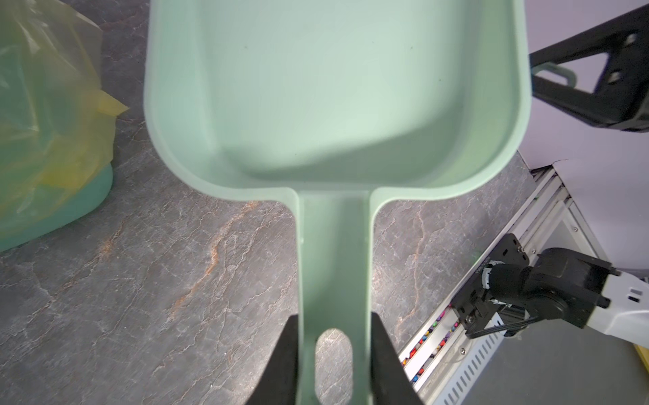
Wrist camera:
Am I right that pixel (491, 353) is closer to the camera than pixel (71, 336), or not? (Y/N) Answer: N
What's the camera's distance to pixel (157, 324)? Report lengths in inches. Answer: That's 10.4 inches.
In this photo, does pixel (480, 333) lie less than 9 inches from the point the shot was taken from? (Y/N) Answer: N
